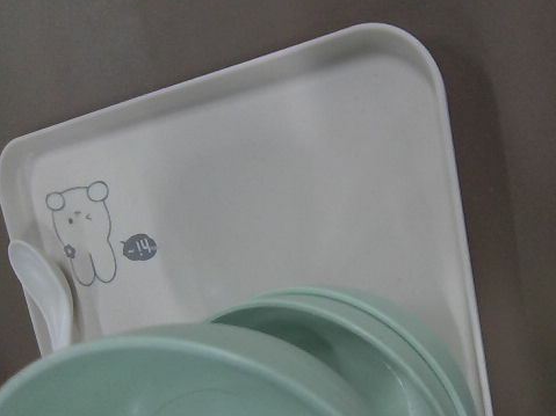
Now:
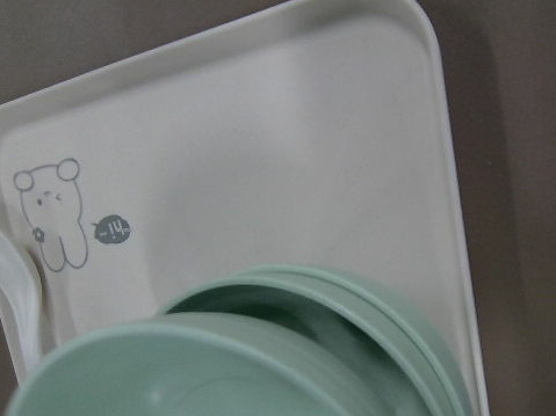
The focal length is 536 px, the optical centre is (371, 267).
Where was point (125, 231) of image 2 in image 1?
[152, 248]
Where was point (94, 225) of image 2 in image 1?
[122, 243]
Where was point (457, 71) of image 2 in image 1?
[461, 105]
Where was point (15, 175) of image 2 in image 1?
[47, 196]
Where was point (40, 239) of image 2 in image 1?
[70, 255]
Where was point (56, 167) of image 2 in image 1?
[86, 189]
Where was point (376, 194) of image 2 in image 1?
[387, 216]
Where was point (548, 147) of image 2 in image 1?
[544, 175]
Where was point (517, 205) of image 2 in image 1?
[516, 227]
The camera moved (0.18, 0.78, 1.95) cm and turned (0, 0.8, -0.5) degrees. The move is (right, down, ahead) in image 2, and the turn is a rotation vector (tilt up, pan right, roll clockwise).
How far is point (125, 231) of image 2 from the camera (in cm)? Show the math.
In image 1: (152, 248)
Lens distortion: small
Without the rotation = (152, 248) rotated by (0, -0.8, 0.5) degrees = (143, 246)
Disparity in x = 143 - 125 = 18 px
Pixels from centre = 143 - 371 = -228 px
Depth = (focal length * move right - pixels from centre * move ahead) / disparity = (536 * 0.18 - (-228) * 1.95) / 18 = (96.48 - (-444.6)) / 18 = 541.08 / 18 = 30.1 cm
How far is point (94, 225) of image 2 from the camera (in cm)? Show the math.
In image 1: (122, 243)
Lens distortion: small
Without the rotation = (122, 243) rotated by (0, -0.8, 0.5) degrees = (113, 241)
Disparity in x = 113 - 94 = 19 px
Pixels from centre = 113 - 371 = -258 px
Depth = (focal length * move right - pixels from centre * move ahead) / disparity = (536 * 0.18 - (-258) * 1.95) / 19 = (96.48 - (-503.1)) / 19 = 599.58 / 19 = 31.6 cm
